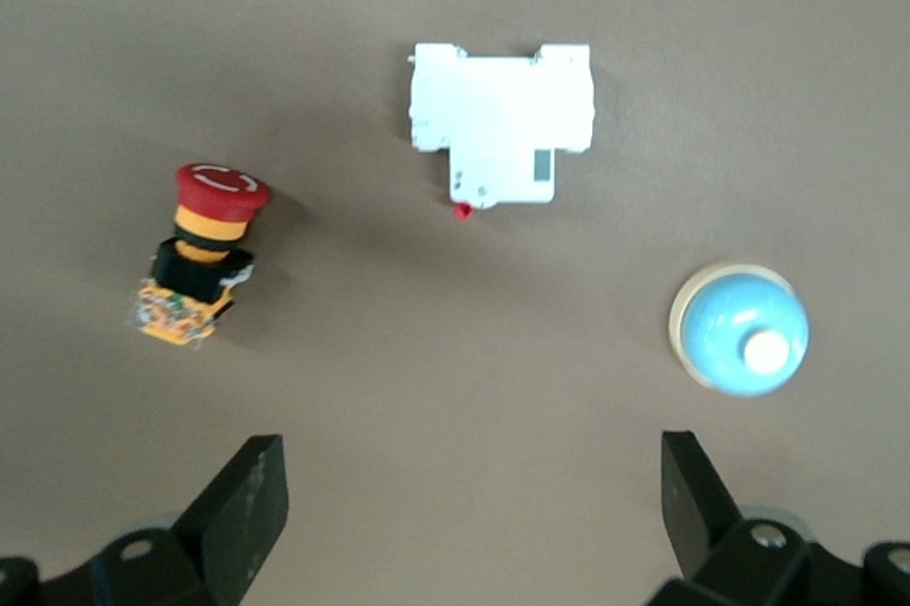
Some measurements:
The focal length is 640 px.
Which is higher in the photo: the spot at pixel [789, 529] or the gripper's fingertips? the gripper's fingertips
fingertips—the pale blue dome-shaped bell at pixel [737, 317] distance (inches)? about 6.8 inches
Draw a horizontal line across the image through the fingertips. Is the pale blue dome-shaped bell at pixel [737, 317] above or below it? above
